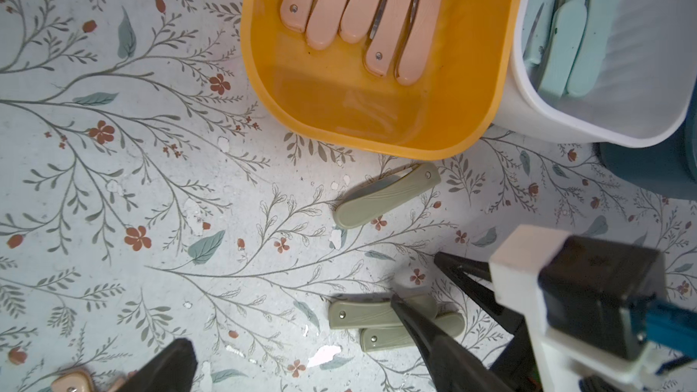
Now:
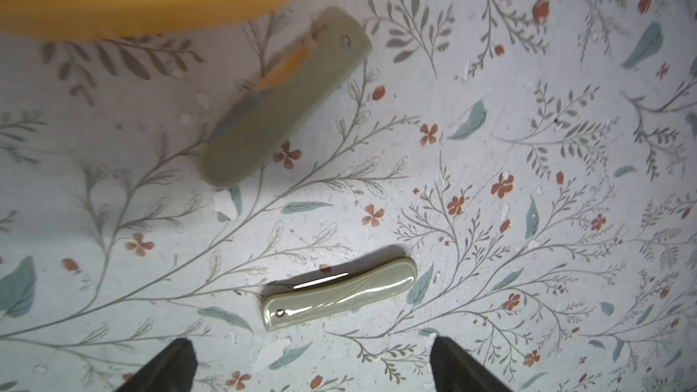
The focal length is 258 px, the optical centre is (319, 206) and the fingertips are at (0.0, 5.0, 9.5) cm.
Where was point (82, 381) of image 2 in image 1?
[205, 325]
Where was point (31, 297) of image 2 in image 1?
[210, 255]
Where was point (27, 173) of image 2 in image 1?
[248, 186]
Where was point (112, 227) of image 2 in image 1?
[273, 230]
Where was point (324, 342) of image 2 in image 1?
[362, 361]
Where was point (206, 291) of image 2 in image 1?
[304, 290]
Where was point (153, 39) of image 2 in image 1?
[335, 145]
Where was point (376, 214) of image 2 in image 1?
[419, 276]
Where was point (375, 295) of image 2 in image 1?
[406, 336]
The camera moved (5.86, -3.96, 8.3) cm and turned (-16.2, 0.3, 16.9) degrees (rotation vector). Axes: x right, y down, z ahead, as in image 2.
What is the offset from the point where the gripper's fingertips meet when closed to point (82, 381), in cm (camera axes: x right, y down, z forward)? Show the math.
Same point in image 1: (205, 325)
Lens distortion: small
With the camera's turn undone = (205, 325) rotated by (16.2, -0.3, -16.9) degrees = (240, 271)
Disparity in x = 240 − 82 = 158 px
Pixels from centre = 240 − 319 = -79 px
Depth = (focal length × move right − pixels from centre × move ahead) / disparity = (258 × 5.86 − (-79) × 8.3) / 158 = (1511.88 − (-655.7)) / 158 = 2167.58 / 158 = 13.7 cm
Right of the camera ≈ -12.6 cm
Down from the camera ≈ 8.8 cm
Offset = (right, down, depth) − fingertips = (-12.6, 8.8, 13.7) − (0.0, 5.0, 9.5) = (-12.6, 3.8, 4.2) cm
Is that point where the fingertips would close? no
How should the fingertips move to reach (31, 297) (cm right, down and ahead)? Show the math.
Same point in image 1: (210, 255)
Lens distortion: small
With the camera's turn undone = (210, 255) rotated by (16.2, -0.3, -16.9) degrees = (220, 211)
Disparity in x = 220 − 31 = 189 px
Pixels from centre = 220 − 319 = -99 px
Depth = (focal length × move right − pixels from centre × move ahead) / disparity = (258 × 5.86 − (-99) × 8.3) / 189 = (1511.88 − (-821.7)) / 189 = 2333.58 / 189 = 12.3 cm
Right of the camera ≈ -13.8 cm
Down from the camera ≈ 4.1 cm
Offset = (right, down, depth) − fingertips = (-13.8, 4.1, 12.3) − (0.0, 5.0, 9.5) = (-13.8, -0.9, 2.8) cm
Is that point where the fingertips would close? no
